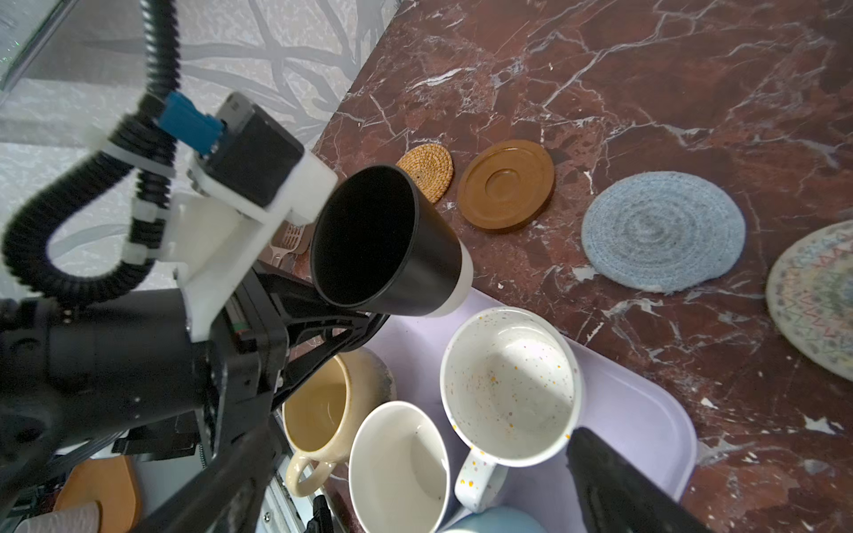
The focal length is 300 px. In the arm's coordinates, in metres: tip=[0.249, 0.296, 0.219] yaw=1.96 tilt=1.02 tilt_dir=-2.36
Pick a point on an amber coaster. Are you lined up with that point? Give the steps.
Amber coaster: at (508, 180)
Spot straight below the gripper: (536, 426)
Error right in the image ≈ 0.007 m (measured parallel to the ground, though from here the point appears left of the landing spot)
Error up in the image ≈ 0.237 m
Image right, in the arm's axes = (cos(yaw), sin(yaw)) = (cos(1.96), sin(1.96)) = (-0.379, 0.925)
Image up, in the arm's axes = (-sin(yaw), cos(yaw)) = (-0.925, -0.379)
Move = error right × image right + error up × image up = 0.007 × (-0.379, 0.925) + 0.237 × (-0.925, -0.379) = (-0.222, -0.083) m
Goal = tip + move = (0.249, 0.296) + (-0.222, -0.083) = (0.027, 0.213) m
Length of the move = √((-0.222)² + (-0.083)²) = 0.237 m
Lined up (within 0.02 m)? 0.237 ≥ 0.02, so no
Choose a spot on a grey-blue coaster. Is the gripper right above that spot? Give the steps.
Grey-blue coaster: at (664, 226)
Spot straight below the gripper: (536, 426)
Error right in the image ≈ 0.127 m
Error up in the image ≈ 0.143 m
Image right, in the arm's axes = (cos(yaw), sin(yaw)) = (cos(1.96), sin(1.96)) = (-0.379, 0.925)
Image up, in the arm's axes = (-sin(yaw), cos(yaw)) = (-0.925, -0.379)
Move = error right × image right + error up × image up = 0.127 × (-0.379, 0.925) + 0.143 × (-0.925, -0.379) = (-0.180, 0.063) m
Goal = tip + move = (0.249, 0.296) + (-0.180, 0.063) = (0.069, 0.359) m
Length of the move = √((-0.180)² + 0.063²) = 0.191 m
Lined up (within 0.02 m)? 0.191 ≥ 0.02, so no
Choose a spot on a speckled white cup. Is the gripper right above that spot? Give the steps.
Speckled white cup: at (511, 371)
Spot straight below the gripper: (536, 426)
Error right in the image ≈ -0.016 m
Error up in the image ≈ 0.042 m
Image right, in the arm's axes = (cos(yaw), sin(yaw)) = (cos(1.96), sin(1.96)) = (-0.379, 0.925)
Image up, in the arm's axes = (-sin(yaw), cos(yaw)) = (-0.925, -0.379)
Move = error right × image right + error up × image up = -0.016 × (-0.379, 0.925) + 0.042 × (-0.925, -0.379) = (-0.033, -0.031) m
Goal = tip + move = (0.249, 0.296) + (-0.033, -0.031) = (0.216, 0.265) m
Length of the move = √((-0.033)² + (-0.031)²) = 0.045 m
Lined up (within 0.02 m)? 0.045 ≥ 0.02, so no
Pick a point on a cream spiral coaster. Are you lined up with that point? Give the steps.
Cream spiral coaster: at (428, 163)
Spot straight below the gripper: (536, 426)
Error right in the image ≈ -0.094 m
Error up in the image ≈ 0.308 m
Image right, in the arm's axes = (cos(yaw), sin(yaw)) = (cos(1.96), sin(1.96)) = (-0.379, 0.925)
Image up, in the arm's axes = (-sin(yaw), cos(yaw)) = (-0.925, -0.379)
Move = error right × image right + error up × image up = -0.094 × (-0.379, 0.925) + 0.308 × (-0.925, -0.379) = (-0.249, -0.204) m
Goal = tip + move = (0.249, 0.296) + (-0.249, -0.204) = (0.000, 0.092) m
Length of the move = √((-0.249)² + (-0.204)²) = 0.322 m
Lined up (within 0.02 m)? 0.322 ≥ 0.02, so no
